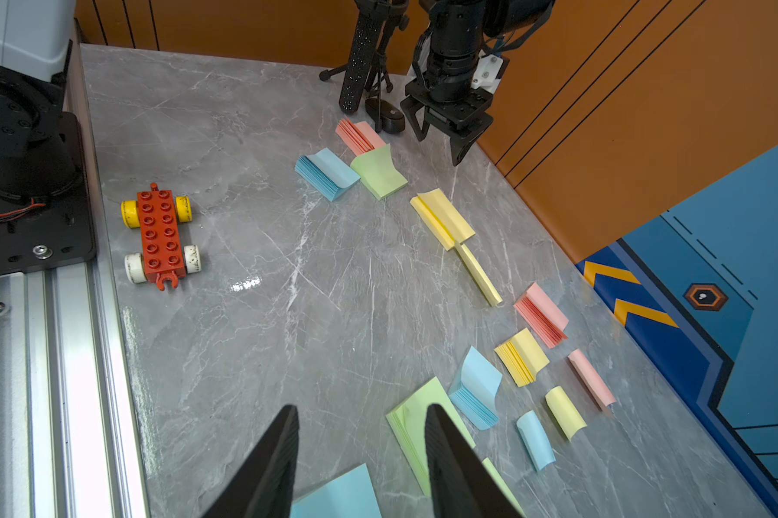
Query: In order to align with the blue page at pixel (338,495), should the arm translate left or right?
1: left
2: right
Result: 1: left
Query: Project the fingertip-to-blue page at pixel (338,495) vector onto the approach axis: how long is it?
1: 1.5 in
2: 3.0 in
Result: 2: 3.0 in
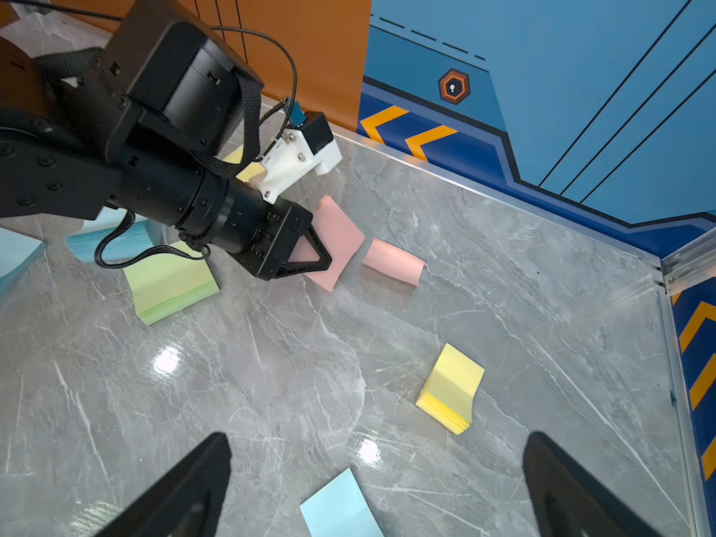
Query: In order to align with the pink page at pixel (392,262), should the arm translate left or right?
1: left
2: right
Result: 2: right
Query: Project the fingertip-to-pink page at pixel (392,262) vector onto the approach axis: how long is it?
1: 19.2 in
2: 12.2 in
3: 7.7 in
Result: 2: 12.2 in
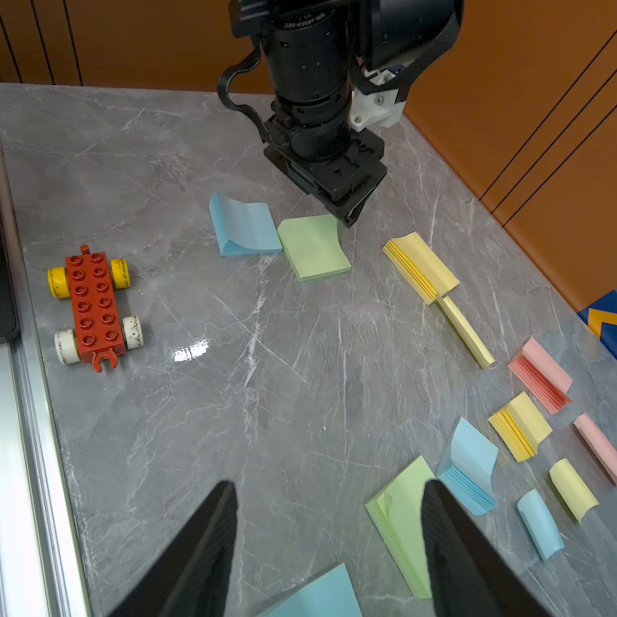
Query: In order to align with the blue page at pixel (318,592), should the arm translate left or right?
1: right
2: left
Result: 2: left
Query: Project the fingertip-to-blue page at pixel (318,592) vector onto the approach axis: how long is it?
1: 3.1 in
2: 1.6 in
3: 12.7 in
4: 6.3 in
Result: 1: 3.1 in
